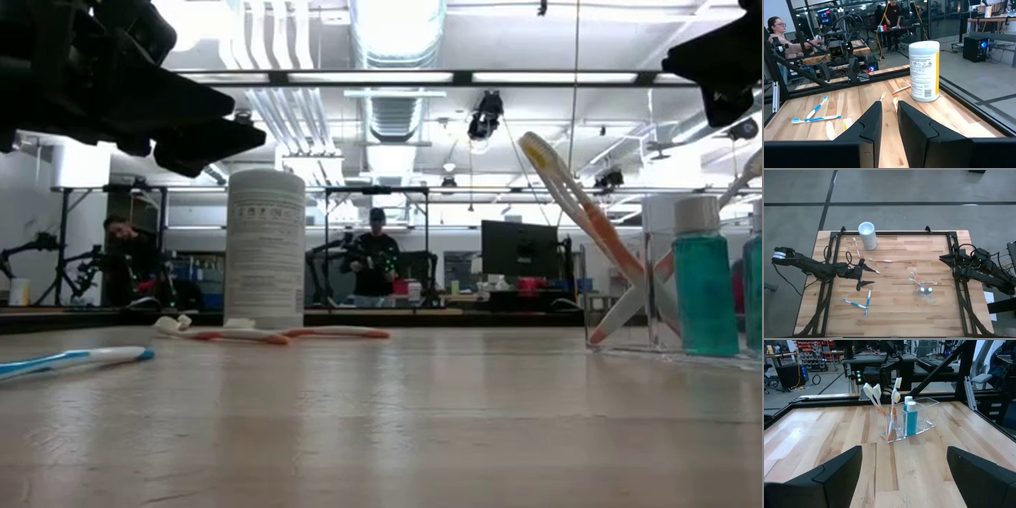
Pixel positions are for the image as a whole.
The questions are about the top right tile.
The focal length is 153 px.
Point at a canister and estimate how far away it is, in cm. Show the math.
Pixel: (924, 70)
Edges: (910, 71), (939, 71)
Span in pixels = 939 - 910 = 29 px
Real span ≈ 10.3 cm
Distance from the camera = focal length × real span / span in pixels = 153 × 10.3 / 29 = 54.3 cm
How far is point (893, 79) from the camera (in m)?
0.837
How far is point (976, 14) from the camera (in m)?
3.399
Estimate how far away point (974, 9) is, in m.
3.514
